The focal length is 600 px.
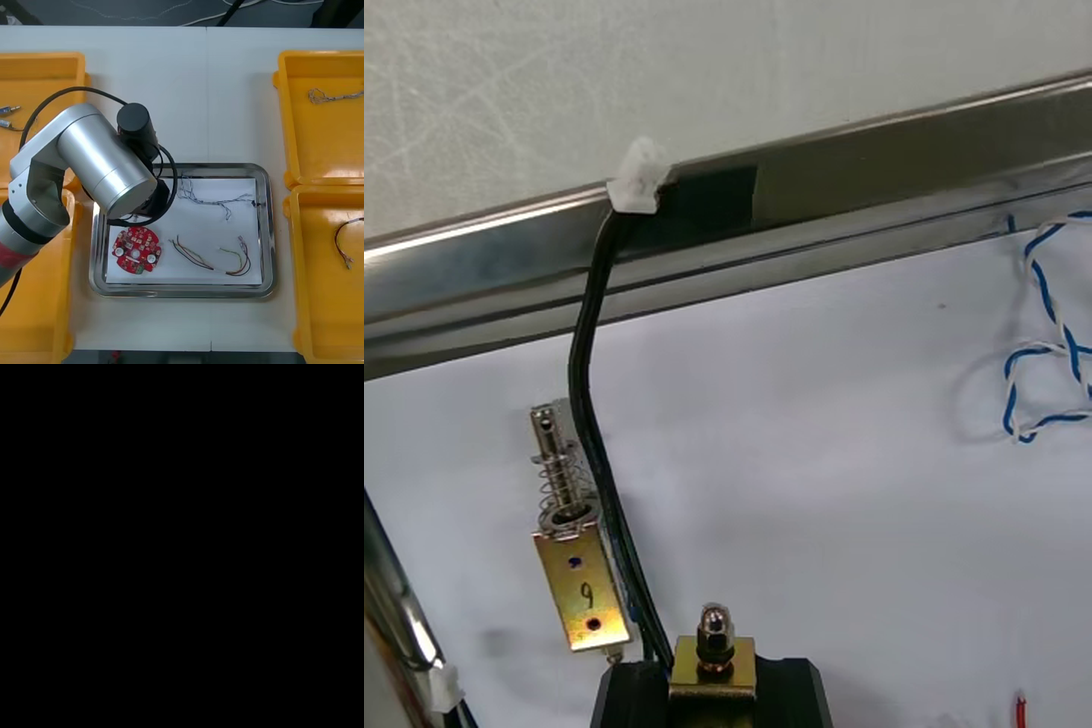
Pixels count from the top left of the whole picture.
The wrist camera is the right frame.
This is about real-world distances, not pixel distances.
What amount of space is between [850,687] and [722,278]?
0.109 m

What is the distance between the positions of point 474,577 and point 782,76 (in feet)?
0.403

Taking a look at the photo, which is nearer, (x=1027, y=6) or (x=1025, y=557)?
(x=1027, y=6)

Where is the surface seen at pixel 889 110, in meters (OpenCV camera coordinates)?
(0.030, -0.048, 0.115)

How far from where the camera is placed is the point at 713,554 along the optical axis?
0.134 metres

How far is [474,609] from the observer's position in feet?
0.435

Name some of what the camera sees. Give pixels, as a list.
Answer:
- black cable [581,370]

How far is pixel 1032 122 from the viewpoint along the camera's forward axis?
88mm

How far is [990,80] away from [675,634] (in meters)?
0.136

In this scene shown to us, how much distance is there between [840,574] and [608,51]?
0.393ft

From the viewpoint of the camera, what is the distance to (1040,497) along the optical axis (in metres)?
0.138

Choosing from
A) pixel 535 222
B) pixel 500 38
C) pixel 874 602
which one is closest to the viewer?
pixel 535 222

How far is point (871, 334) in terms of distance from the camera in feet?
0.409

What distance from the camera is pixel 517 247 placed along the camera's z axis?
0.087 m

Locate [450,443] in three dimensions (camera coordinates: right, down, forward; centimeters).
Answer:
(-5.8, 1.7, 12.2)

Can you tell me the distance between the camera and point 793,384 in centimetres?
12.6

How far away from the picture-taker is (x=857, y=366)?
126mm

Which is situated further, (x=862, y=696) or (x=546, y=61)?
(x=862, y=696)
